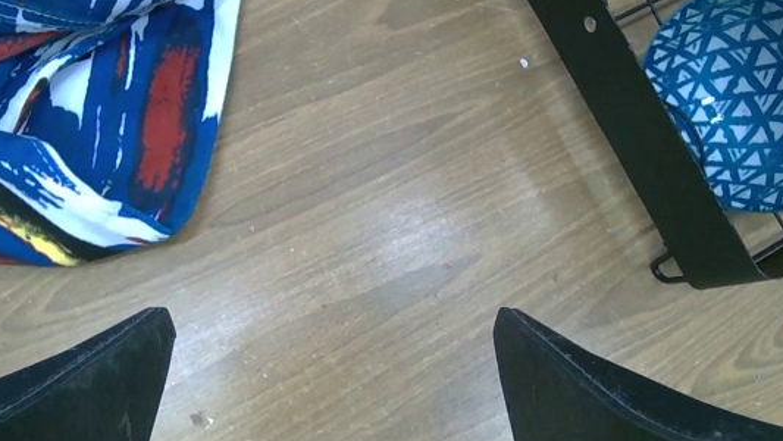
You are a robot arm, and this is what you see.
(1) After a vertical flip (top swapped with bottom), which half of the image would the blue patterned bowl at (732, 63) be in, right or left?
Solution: Right.
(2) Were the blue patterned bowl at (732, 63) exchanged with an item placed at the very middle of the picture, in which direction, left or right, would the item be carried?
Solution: Right.
